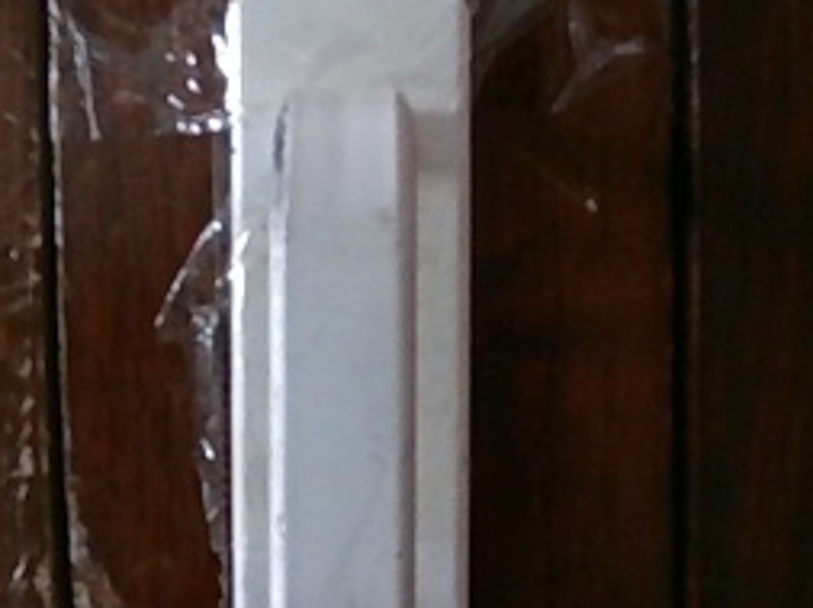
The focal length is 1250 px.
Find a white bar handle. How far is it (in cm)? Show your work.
Location: (348, 30)
Opposite edges: (232, 546), (464, 546)
Apparent size = 464 - 232 = 232 px
True size ≈ 3.0 cm
Depth = focal length × true size / apparent size = 1250 × 3.0 / 232 = 16.2 cm
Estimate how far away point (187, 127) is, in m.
0.160
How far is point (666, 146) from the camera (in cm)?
15.9
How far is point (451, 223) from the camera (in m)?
0.152
